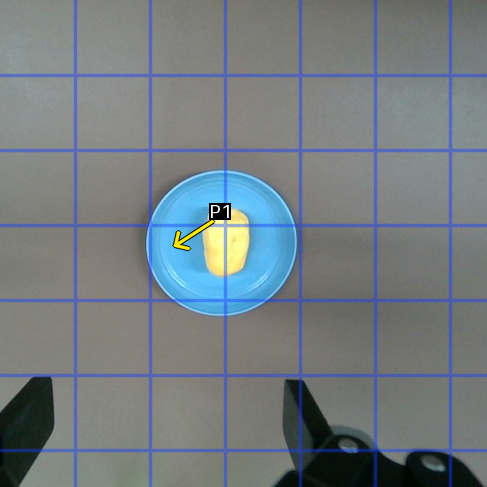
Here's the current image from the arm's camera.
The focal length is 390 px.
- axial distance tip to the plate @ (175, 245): 37 cm
